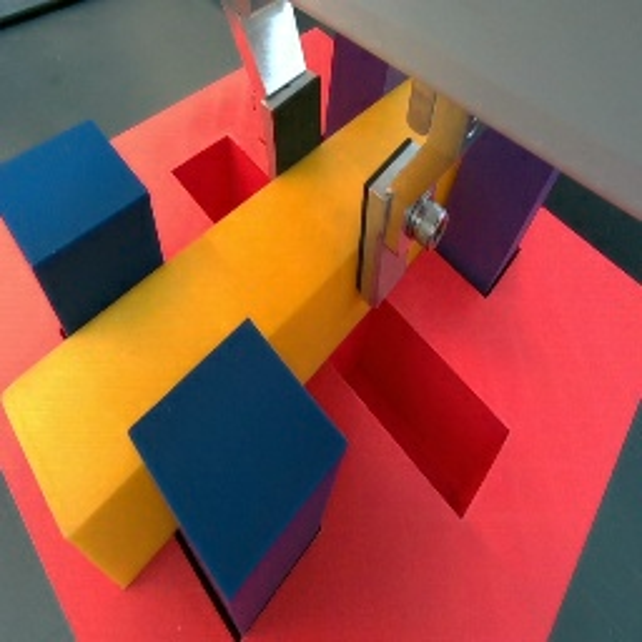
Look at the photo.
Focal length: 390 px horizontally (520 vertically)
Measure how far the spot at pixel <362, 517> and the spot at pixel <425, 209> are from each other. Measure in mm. Around 73 millimetres.
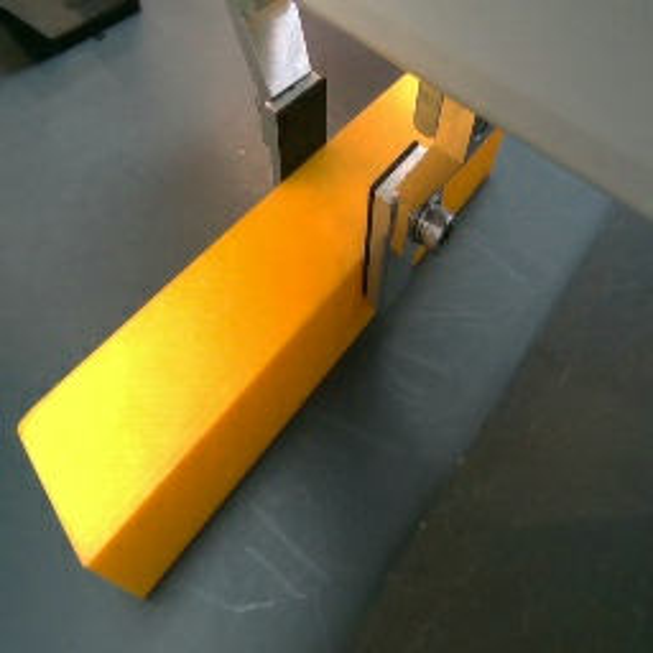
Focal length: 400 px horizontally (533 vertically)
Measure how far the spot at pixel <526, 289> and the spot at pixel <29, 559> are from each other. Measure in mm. Around 195 millimetres.
